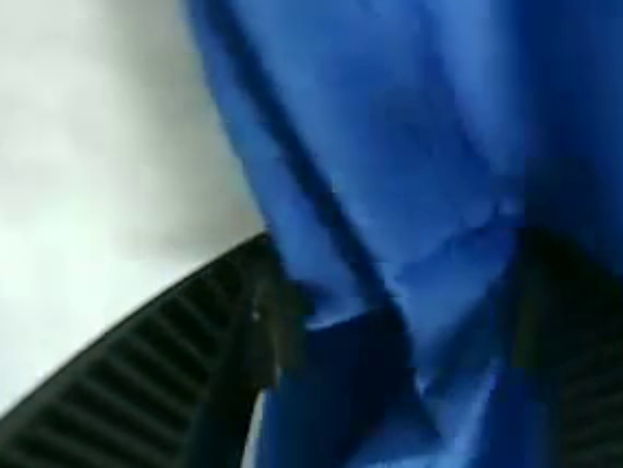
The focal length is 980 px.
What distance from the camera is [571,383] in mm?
99

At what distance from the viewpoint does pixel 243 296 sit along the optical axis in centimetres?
11.5

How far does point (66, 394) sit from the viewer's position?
0.327 feet

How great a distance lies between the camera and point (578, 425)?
94mm

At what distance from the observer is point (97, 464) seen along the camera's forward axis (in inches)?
3.66

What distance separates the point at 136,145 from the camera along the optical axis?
118 millimetres

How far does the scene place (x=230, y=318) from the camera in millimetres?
112

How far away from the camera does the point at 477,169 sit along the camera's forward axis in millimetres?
123
